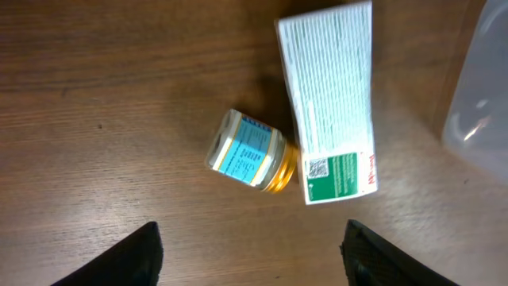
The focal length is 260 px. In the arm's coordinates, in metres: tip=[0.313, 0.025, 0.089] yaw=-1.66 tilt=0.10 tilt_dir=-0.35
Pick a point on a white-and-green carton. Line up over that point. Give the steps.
White-and-green carton: at (325, 36)
Spot straight below the gripper: (251, 162)
Gap right in the picture ≈ 0.041 m
Gap up in the picture ≈ 0.071 m
Picture right, in the arm's axes = (cos(yaw), sin(yaw)) = (cos(-1.66), sin(-1.66)) = (-0.089, -0.996)
Picture up, in the arm's axes = (-sin(yaw), cos(yaw)) = (0.996, -0.089)
Move = gap right · picture right + gap up · picture up = 0.041 · (-0.089, -0.996) + 0.071 · (0.996, -0.089) = (0.067, -0.047) m
New position = tip + move = (0.313, 0.025) + (0.067, -0.047) = (0.380, -0.022) m
Length of the move = √(0.067² + (-0.047)²) = 0.082 m
Already lined up (within 0.02 m)? 0.082 ≥ 0.02, so no
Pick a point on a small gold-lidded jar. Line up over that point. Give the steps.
Small gold-lidded jar: at (252, 155)
Spot straight below the gripper: (251, 162)
Gap right in the picture ≈ 0.001 m
Gap up in the picture ≈ 0.005 m
Picture right, in the arm's axes = (cos(yaw), sin(yaw)) = (cos(-1.66), sin(-1.66)) = (-0.089, -0.996)
Picture up, in the arm's axes = (-sin(yaw), cos(yaw)) = (0.996, -0.089)
Move = gap right · picture right + gap up · picture up = 0.001 · (-0.089, -0.996) + 0.005 · (0.996, -0.089) = (0.005, -0.001) m
New position = tip + move = (0.313, 0.025) + (0.005, -0.001) = (0.318, 0.024) m
Length of the move = √(0.005² + (-0.001)²) = 0.005 m
Already lined up (within 0.02 m)? 0.005 < 0.02, so yes
